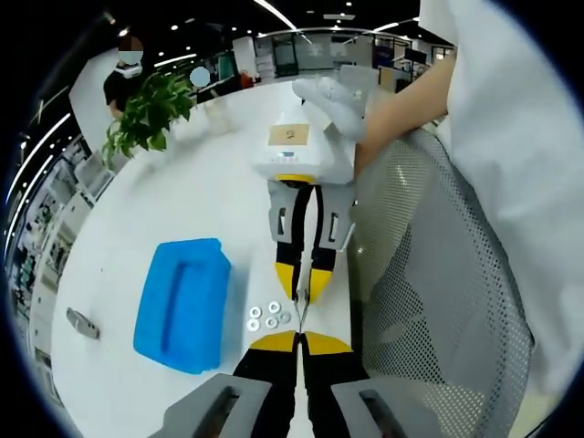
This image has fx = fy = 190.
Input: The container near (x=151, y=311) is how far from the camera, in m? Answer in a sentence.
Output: The container near (x=151, y=311) has a depth from the camera of 0.191 m.
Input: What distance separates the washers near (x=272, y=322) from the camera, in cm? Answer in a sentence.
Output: The camera is separated from the washers near (x=272, y=322) by 21.4 cm.
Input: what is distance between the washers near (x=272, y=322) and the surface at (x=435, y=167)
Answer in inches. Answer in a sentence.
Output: The segment joining the washers near (x=272, y=322) and the surface at (x=435, y=167) has a length of 10.4 in.
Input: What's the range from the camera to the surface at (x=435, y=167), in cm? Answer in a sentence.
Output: The surface at (x=435, y=167) lies at roughly 16.9 cm from the camera.
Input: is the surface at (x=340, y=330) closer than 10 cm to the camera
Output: No
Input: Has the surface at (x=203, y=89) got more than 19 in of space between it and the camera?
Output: Yes
